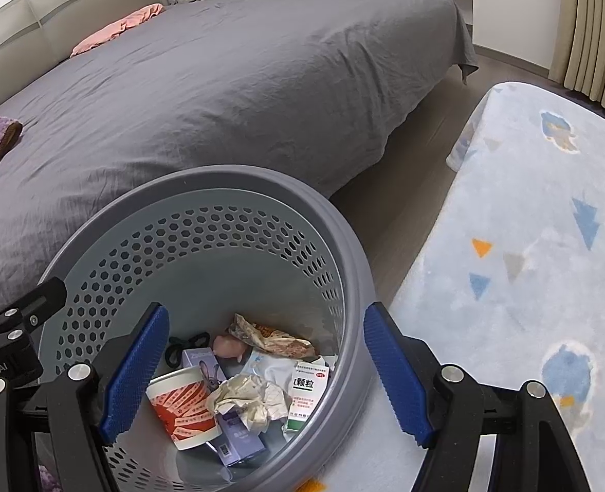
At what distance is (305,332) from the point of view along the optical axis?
14.75 inches

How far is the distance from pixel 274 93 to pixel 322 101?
98mm

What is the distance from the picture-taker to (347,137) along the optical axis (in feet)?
1.76

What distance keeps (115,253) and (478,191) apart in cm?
32.0

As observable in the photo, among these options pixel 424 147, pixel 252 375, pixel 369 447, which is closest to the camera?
pixel 369 447

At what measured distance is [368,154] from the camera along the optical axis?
61.2 centimetres

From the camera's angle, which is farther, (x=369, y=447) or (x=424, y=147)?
(x=424, y=147)

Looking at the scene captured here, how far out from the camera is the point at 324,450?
0.384 feet

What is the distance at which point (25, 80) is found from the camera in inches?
46.73

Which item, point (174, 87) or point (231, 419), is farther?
point (174, 87)

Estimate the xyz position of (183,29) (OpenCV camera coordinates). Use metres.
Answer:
(-0.337, -0.644, 0.729)

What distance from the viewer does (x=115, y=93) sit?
0.42 meters

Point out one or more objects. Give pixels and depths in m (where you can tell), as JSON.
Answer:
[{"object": "small white-and-green box", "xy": [306, 390], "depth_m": 0.340}, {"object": "pale patterned blanket", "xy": [548, 274]}]

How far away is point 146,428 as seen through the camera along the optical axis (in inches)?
10.20

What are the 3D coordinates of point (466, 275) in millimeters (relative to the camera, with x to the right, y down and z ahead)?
(102, 19, 177)

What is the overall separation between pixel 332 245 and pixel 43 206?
1.013 ft

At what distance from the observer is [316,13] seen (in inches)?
21.41

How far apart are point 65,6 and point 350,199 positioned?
2125mm
